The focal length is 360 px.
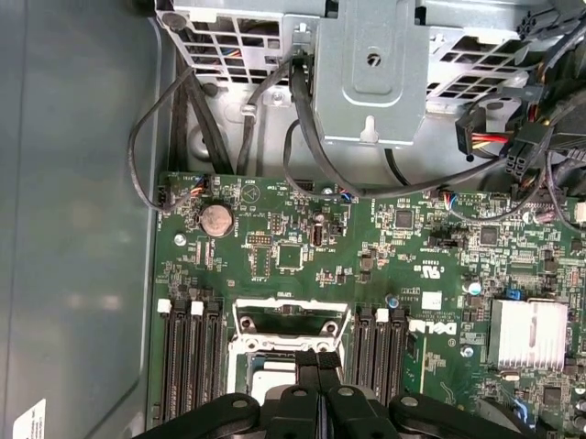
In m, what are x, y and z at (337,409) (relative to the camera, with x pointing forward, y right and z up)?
(0.097, 0.012, -0.051)

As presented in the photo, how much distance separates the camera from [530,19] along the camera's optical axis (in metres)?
0.151

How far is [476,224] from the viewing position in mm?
241

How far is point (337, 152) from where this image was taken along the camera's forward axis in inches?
9.96

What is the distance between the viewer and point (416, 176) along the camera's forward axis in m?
0.254

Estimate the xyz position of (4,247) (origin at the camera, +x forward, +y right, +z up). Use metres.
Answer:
(0.113, -0.091, -0.009)

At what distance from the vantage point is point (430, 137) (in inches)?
10.02

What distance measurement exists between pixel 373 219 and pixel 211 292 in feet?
0.384

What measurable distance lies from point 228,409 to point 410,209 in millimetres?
182

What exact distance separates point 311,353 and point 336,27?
0.139 m

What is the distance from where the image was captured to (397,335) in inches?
9.21

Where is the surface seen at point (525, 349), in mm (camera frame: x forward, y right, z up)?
(229, 149, -84)

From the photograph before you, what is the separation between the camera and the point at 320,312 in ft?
0.784

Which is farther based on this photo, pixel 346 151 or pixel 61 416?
pixel 346 151

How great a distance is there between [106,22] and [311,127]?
0.107 metres

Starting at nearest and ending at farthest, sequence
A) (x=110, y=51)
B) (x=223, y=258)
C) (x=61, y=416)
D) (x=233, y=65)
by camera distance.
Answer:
(x=61, y=416)
(x=110, y=51)
(x=233, y=65)
(x=223, y=258)

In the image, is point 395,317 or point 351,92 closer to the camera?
point 351,92

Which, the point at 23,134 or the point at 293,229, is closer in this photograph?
the point at 23,134

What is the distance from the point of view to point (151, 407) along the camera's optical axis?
0.236 meters

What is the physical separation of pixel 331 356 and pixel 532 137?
0.124 m

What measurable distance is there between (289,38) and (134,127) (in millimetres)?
98

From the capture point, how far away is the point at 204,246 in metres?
0.238

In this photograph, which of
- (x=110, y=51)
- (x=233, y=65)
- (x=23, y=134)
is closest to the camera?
(x=23, y=134)
